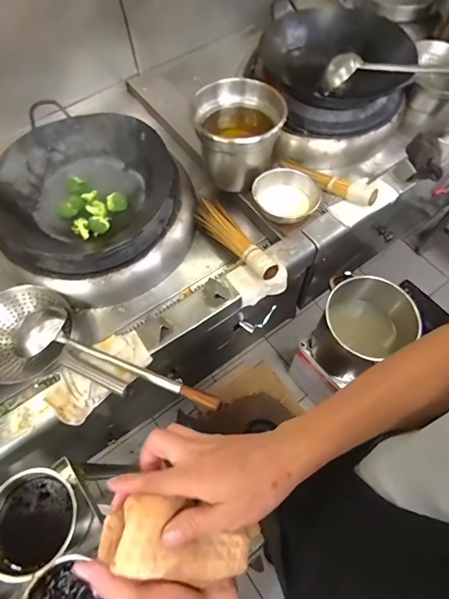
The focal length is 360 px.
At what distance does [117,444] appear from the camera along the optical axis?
4.485 feet

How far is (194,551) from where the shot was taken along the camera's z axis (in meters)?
0.318

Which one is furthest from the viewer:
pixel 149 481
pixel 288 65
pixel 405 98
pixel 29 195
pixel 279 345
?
pixel 279 345

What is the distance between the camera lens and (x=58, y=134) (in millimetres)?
935

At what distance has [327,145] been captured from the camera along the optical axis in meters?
1.030

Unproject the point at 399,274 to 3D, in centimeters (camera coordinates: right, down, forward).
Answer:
(82.7, -12.0, 169.7)

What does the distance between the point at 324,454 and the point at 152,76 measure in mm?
1272

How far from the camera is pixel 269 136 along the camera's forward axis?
0.897m

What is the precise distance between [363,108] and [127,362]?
903 mm

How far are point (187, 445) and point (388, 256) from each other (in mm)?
1620

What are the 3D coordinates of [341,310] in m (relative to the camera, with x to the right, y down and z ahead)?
(0.368, 0.034, 1.131)

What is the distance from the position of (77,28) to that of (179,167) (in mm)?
533

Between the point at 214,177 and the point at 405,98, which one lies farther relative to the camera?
the point at 405,98

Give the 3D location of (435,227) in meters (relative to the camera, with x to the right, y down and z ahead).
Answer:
(0.992, -0.337, 1.687)

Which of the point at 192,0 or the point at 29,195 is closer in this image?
the point at 29,195

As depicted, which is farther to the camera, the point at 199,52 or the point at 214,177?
the point at 199,52

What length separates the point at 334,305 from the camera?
1135 mm

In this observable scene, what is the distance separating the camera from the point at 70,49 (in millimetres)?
1100

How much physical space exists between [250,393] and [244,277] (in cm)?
78.5

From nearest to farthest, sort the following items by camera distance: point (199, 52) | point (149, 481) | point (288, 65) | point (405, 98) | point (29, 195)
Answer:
point (149, 481) → point (29, 195) → point (288, 65) → point (405, 98) → point (199, 52)

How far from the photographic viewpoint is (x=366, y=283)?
1.067 metres

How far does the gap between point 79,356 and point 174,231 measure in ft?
1.234

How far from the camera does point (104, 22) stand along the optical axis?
1078 mm
